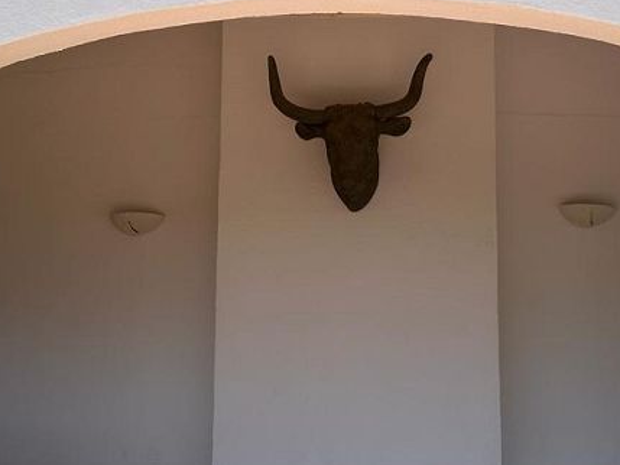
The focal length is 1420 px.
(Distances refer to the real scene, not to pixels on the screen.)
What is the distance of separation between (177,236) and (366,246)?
1546mm

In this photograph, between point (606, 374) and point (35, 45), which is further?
point (606, 374)

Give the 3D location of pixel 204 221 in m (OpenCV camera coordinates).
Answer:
(-0.79, -0.08, 10.64)

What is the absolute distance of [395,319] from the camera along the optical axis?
996 cm

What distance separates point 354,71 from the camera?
10.2 meters

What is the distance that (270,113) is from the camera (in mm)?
10264

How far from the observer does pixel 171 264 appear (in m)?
10.7

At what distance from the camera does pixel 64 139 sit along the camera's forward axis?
11.0 m

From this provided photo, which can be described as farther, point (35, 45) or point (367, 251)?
point (367, 251)

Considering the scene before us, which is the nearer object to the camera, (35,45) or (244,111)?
(35,45)

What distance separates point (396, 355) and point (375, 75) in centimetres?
201

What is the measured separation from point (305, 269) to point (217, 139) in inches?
53.5

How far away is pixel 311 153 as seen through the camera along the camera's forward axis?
33.4 ft

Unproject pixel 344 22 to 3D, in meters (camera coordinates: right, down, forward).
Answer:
(0.25, -1.53, 10.24)

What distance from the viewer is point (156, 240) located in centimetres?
1071

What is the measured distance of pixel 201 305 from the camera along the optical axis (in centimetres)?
1054

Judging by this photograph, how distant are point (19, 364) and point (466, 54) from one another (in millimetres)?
4077

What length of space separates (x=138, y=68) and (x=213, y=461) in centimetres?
312

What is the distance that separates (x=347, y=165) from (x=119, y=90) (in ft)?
7.38

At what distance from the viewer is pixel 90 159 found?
10.9 metres

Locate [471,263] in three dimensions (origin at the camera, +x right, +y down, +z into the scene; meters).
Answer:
(1.14, 0.22, 9.98)
